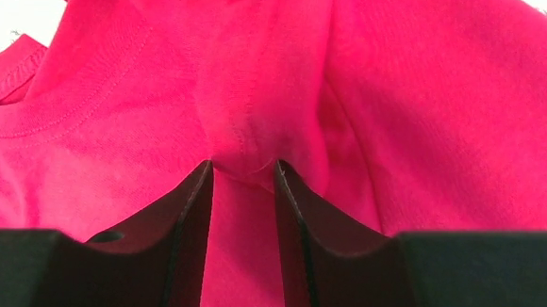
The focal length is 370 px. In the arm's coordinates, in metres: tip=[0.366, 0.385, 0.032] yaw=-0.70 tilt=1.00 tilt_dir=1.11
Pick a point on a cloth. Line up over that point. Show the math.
Cloth: at (240, 35)
Going straight down, the gripper lands at: (245, 169)
Error right in the image ≈ 0.000 m
Error up in the image ≈ 0.055 m
Image right, in the arm's axes = (cos(yaw), sin(yaw)) = (cos(-0.70), sin(-0.70)) = (0.765, -0.644)
Image up, in the arm's axes = (-sin(yaw), cos(yaw)) = (0.644, 0.765)
Move = error right × image right + error up × image up = 0.000 × (0.765, -0.644) + 0.055 × (0.644, 0.765) = (0.035, 0.042) m
New position = tip + move = (0.366, 0.385) + (0.035, 0.042) = (0.401, 0.427) m
Distance to move = √(0.035² + 0.042²) = 0.055 m
Lined up to begin with (within 0.02 m)? 0.055 ≥ 0.02, so no
